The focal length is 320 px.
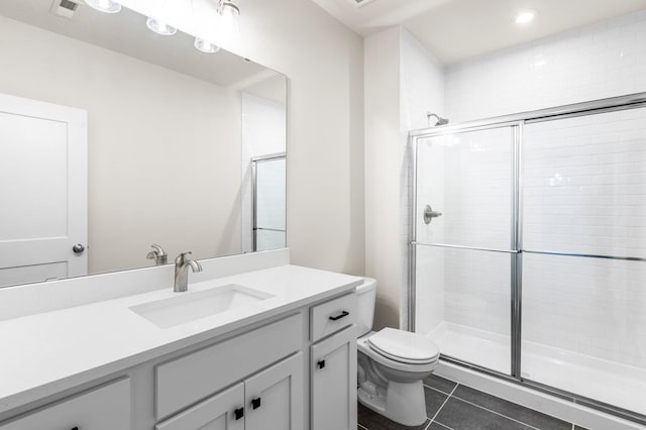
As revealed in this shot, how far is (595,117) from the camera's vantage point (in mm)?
2314

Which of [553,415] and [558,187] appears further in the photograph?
[558,187]

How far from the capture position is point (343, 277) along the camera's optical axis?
1.57m

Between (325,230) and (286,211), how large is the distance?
0.37 m

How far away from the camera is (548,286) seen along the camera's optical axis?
8.31ft

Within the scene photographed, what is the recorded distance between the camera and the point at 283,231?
1915 mm

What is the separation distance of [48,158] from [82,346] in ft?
2.27

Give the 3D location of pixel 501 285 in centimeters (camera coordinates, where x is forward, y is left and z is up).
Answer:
(269, -149, -59)

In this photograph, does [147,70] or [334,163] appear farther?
[334,163]

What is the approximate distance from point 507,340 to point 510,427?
0.94 metres

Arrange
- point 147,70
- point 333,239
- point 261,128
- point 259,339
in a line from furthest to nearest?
point 333,239 > point 261,128 > point 147,70 > point 259,339

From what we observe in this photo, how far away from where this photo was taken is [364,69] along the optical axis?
2543 millimetres

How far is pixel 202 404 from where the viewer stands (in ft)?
2.92

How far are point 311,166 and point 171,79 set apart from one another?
3.04 ft

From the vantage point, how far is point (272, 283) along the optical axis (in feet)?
4.81

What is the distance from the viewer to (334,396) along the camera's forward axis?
1.40 m

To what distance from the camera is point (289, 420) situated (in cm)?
117

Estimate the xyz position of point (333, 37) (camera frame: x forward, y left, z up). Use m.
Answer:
(2.27, -0.07, 1.25)

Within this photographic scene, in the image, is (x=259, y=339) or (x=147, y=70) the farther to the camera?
(x=147, y=70)

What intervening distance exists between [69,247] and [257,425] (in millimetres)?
905

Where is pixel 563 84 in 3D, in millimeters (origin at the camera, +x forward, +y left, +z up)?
(2520, -1887, 1025)

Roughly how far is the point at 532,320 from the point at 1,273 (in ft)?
10.4

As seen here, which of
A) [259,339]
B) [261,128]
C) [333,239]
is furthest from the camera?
[333,239]
